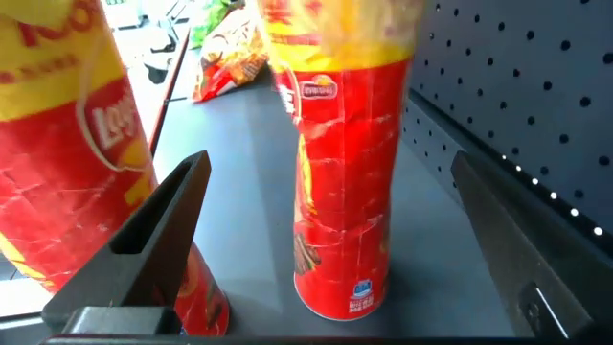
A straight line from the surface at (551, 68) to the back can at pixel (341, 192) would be 171 mm long.
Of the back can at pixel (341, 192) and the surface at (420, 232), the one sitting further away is the surface at (420, 232).
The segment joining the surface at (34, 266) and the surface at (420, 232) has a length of 242 mm.
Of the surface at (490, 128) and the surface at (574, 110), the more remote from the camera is the surface at (490, 128).
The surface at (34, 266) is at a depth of 109 mm.
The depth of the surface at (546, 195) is 215 mm.
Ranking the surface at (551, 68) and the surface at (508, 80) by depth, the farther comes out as the surface at (508, 80).
